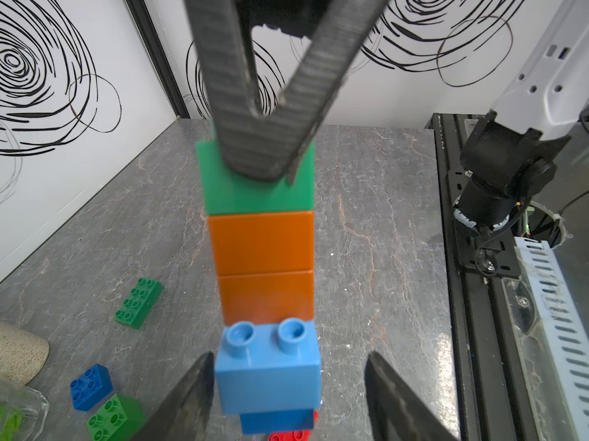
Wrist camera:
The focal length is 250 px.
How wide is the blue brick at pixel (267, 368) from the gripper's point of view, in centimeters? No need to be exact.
3 cm
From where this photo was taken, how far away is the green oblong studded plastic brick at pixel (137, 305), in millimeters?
344 mm
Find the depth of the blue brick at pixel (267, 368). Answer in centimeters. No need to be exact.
7 cm
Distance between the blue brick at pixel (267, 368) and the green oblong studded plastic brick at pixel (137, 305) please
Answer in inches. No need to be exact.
14 in
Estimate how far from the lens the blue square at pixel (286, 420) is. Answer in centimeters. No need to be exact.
9 cm
